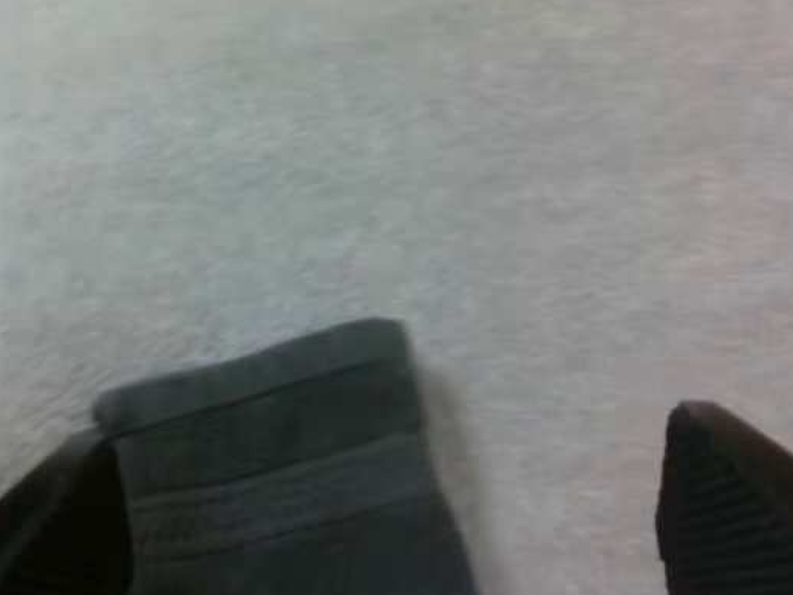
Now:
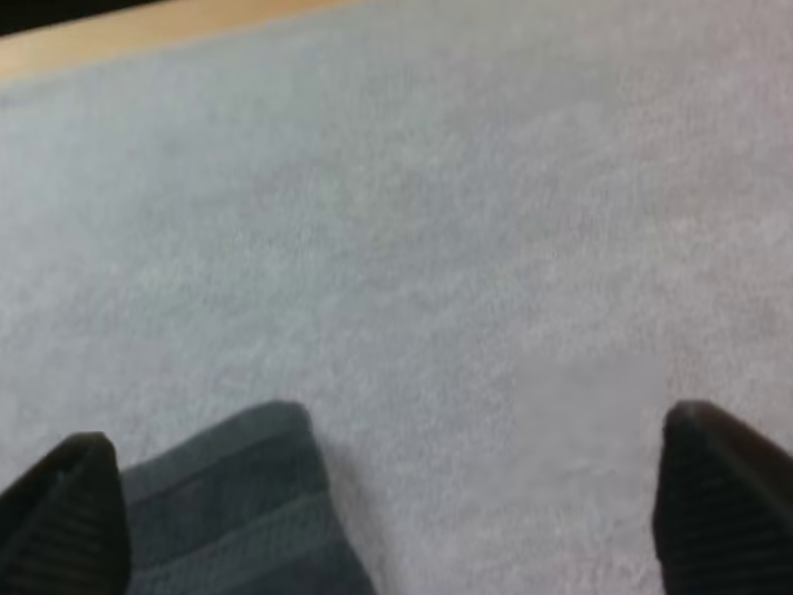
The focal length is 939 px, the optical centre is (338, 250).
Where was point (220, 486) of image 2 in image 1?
[298, 407]
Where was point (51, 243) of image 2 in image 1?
[116, 80]
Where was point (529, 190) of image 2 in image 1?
[695, 86]
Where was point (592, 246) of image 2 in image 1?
[767, 166]
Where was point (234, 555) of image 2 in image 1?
[307, 488]
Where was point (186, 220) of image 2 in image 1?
[275, 72]
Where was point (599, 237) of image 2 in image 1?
[776, 156]
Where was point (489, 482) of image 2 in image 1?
[609, 440]
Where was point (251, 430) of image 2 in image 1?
[340, 350]
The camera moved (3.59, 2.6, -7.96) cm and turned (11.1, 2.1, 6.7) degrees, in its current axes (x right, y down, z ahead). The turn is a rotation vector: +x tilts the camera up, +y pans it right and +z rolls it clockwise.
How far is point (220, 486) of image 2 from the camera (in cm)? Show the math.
Match in image 1: (298, 407)
Lens distortion: small
Corrected for the turn = (298, 407) rotated by (-11.1, -2.1, -6.7) degrees = (291, 609)
Shift in y = 609 − 486 = 123 px
Pixels from centre = 609 − 250 = 359 px
Depth = (focal length × move down − pixels from centre × move ahead) / shift = (939 × 2.6 − 359 × (-7.96)) / 123 = (2441.4 − (-2857.64)) / 123 = 5299.04 / 123 = 43.1 cm
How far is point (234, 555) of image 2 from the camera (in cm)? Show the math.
Match in image 1: (307, 488)
Lens distortion: small
Corrected for the turn = (307, 488) rotated by (-11.1, -2.1, -6.7) degrees = (310, 699)
Shift in y = 699 − 555 = 144 px
Pixels from centre = 699 − 250 = 449 px
Depth = (focal length × move down − pixels from centre × move ahead) / shift = (939 × 2.6 − 449 × (-7.96)) / 144 = (2441.4 − (-3574.04)) / 144 = 6015.44 / 144 = 41.8 cm
